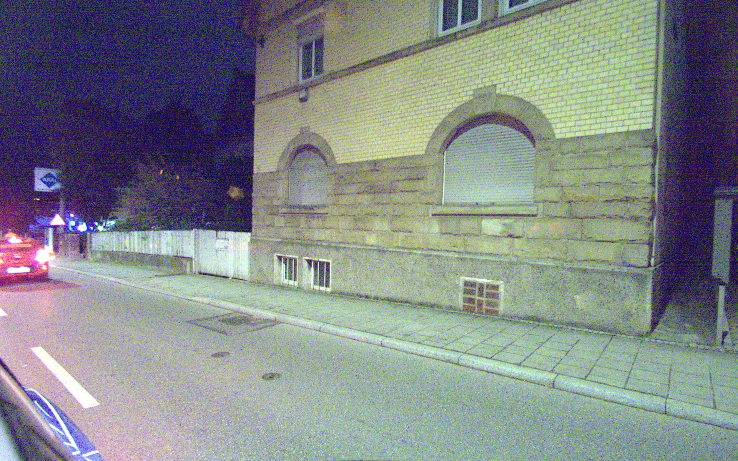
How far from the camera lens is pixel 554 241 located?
18.7ft

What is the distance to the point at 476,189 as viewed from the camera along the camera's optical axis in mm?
6736

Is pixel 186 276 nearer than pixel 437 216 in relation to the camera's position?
No

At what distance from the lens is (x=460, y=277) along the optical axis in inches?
260

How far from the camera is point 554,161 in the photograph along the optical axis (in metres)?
5.73

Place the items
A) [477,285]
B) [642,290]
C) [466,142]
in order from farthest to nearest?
[466,142] > [477,285] > [642,290]

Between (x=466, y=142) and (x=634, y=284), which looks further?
(x=466, y=142)

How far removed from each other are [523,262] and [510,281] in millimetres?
364

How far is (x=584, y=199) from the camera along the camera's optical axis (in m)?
5.44

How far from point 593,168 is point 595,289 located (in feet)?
5.32

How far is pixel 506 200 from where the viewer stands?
20.9ft

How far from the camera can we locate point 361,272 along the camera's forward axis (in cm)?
813

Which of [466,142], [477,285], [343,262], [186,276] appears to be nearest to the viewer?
[477,285]

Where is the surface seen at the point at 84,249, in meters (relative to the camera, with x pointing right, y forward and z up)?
(-18.64, 25.63, -1.34)

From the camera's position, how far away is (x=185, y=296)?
9040 mm

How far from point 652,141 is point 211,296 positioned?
8733 mm

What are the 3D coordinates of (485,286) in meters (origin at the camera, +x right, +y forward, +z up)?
(2.03, 6.36, -0.93)

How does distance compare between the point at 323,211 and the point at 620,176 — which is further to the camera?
the point at 323,211

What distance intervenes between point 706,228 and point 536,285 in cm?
1031

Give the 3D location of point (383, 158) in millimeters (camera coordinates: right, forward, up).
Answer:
(407, 7846, 1396)

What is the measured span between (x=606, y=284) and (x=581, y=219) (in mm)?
933

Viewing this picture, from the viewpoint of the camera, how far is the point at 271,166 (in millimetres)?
10346

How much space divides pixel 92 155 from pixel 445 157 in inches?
1156
